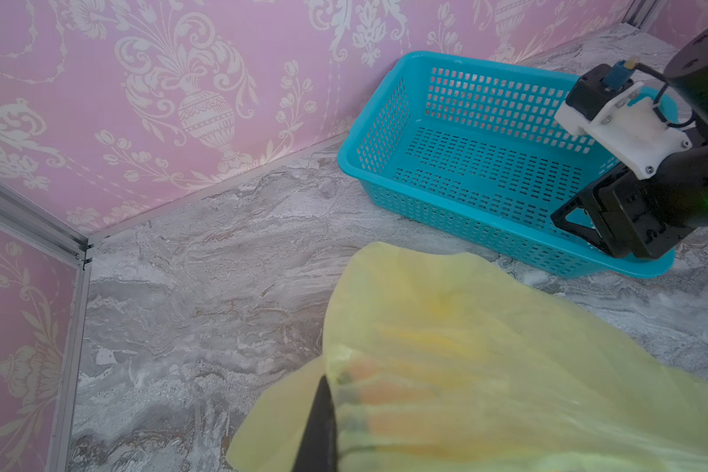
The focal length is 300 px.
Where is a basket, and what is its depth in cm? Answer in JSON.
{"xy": [458, 152], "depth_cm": 50.5}
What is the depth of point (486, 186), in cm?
46.1
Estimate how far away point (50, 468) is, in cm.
36.9
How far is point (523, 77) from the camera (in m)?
0.437
